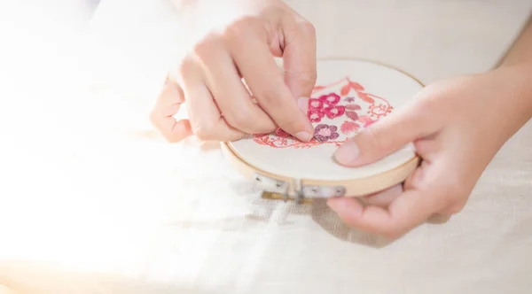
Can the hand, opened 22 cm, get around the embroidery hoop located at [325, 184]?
yep
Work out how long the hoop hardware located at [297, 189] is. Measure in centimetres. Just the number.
5.6
